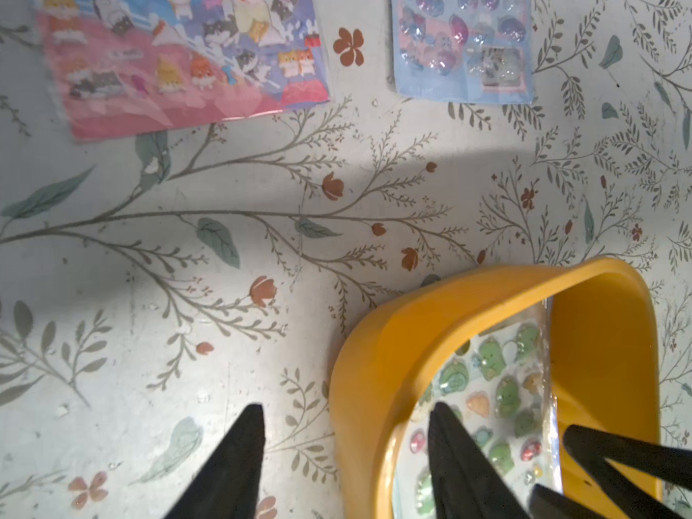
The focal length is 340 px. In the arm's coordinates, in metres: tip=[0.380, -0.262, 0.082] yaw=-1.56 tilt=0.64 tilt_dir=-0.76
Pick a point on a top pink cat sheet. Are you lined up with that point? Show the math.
Top pink cat sheet: at (176, 19)
Spot straight below the gripper: (279, 347)
Offset right in the picture ≈ -0.039 m
Offset up in the picture ≈ 0.120 m
Picture right, in the arm's axes = (cos(yaw), sin(yaw)) = (cos(-1.56), sin(-1.56)) = (0.011, -1.000)
Picture up, in the arm's axes = (-sin(yaw), cos(yaw)) = (1.000, 0.011)
Move = offset right * picture right + offset up * picture up = -0.039 * (0.011, -1.000) + 0.120 * (1.000, 0.011) = (0.120, 0.040) m
Goal = tip + move = (0.380, -0.262) + (0.120, 0.040) = (0.500, -0.222) m
Length of the move = sqrt(0.120^2 + 0.040^2) = 0.126 m
Lined up (within 0.02 m)? 0.126 >= 0.02, so no
